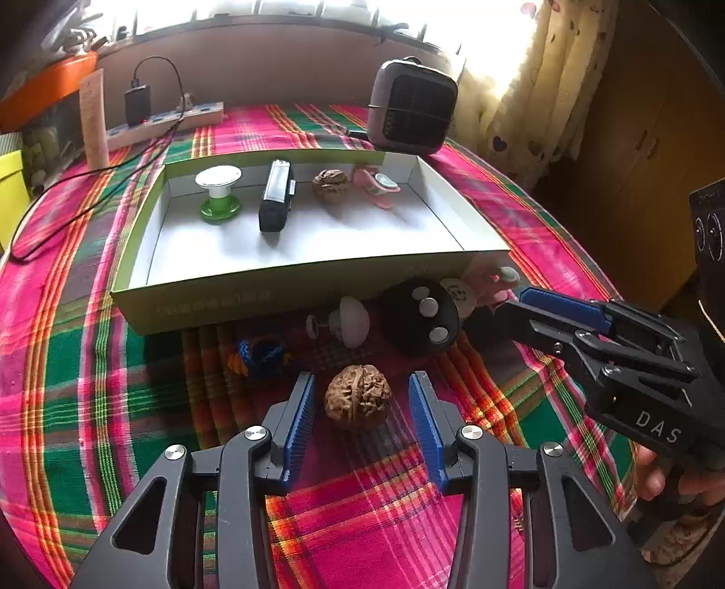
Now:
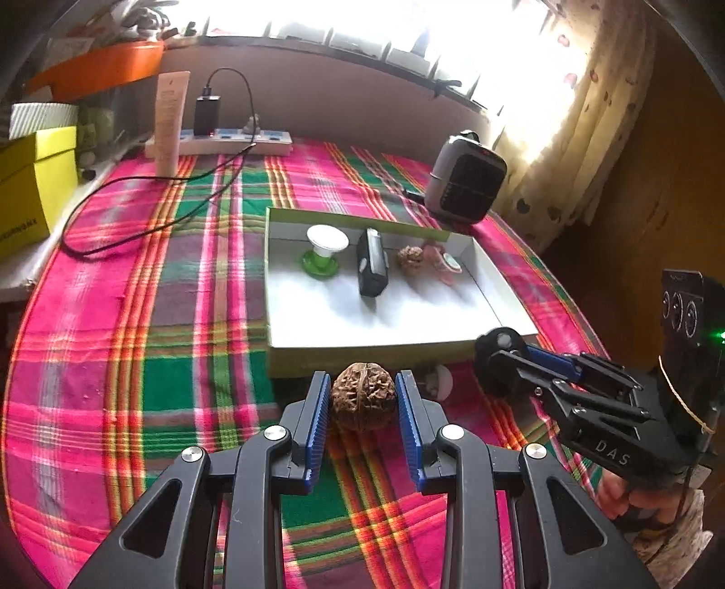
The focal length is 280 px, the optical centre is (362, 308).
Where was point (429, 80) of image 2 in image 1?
[373, 28]
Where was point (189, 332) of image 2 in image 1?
[85, 303]
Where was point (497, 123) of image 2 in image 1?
[457, 61]
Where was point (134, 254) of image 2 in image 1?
[59, 245]
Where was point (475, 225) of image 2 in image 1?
[434, 156]
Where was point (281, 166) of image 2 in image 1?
[210, 133]
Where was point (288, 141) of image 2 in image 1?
[219, 108]
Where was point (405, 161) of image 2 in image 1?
[356, 108]
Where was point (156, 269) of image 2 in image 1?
[72, 252]
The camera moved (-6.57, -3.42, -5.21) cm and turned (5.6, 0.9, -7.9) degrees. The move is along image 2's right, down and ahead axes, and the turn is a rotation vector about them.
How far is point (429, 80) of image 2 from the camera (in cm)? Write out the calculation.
Match in image 1: (373, 28)
Lens distortion: too large to triangulate
Depth by eye ≈ 51.7 cm
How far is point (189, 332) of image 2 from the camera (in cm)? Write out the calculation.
Match in image 1: (85, 303)
Lens distortion: too large to triangulate
Depth by eye ≈ 16.6 cm
